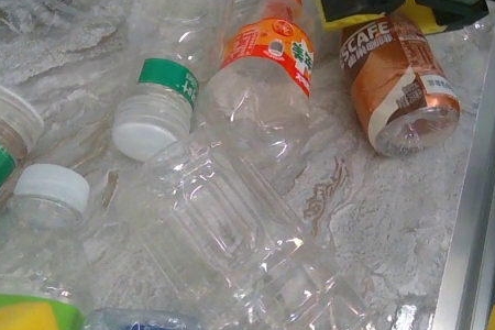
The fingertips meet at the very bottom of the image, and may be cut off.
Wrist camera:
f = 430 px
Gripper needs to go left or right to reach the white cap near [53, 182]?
left

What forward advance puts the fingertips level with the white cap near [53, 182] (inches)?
4.2

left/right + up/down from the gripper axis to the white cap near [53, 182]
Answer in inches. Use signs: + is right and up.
[-3.9, -0.8]

